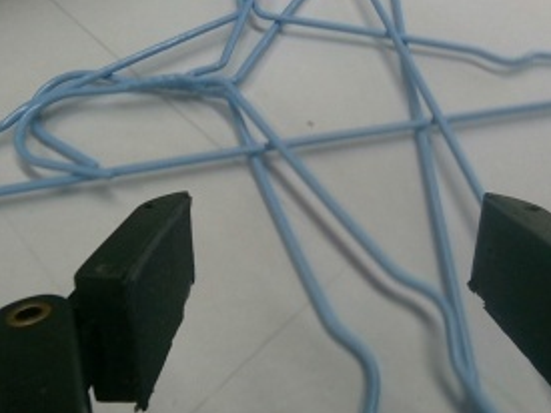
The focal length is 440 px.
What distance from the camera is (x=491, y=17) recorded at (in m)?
0.27

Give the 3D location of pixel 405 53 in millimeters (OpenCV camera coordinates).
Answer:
(76, -90, 250)

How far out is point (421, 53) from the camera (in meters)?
0.25

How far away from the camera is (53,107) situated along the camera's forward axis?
0.23 metres

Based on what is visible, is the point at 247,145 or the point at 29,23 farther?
the point at 29,23

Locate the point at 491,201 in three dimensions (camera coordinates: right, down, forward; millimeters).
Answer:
(46, -1, 91)

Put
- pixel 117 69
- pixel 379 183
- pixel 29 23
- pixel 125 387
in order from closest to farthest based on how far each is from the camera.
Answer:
pixel 125 387, pixel 379 183, pixel 117 69, pixel 29 23

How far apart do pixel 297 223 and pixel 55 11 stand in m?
0.21

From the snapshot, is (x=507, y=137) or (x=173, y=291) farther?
(x=507, y=137)

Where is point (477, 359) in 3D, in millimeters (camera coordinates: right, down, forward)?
(75, 57, 159)

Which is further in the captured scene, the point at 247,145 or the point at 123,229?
the point at 247,145

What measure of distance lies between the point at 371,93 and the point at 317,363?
5.74 inches

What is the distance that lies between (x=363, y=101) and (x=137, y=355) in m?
0.19

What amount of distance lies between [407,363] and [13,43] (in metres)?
0.27

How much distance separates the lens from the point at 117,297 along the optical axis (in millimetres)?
68

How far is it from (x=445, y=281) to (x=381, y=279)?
27mm

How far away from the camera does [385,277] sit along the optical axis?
17.7 centimetres

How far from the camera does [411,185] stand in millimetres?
202

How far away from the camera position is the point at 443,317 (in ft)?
0.55

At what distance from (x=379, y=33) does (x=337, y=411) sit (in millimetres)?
212

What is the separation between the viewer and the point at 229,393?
6.05 inches

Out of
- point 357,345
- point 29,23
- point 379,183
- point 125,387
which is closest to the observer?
point 125,387

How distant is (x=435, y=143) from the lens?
0.708 feet
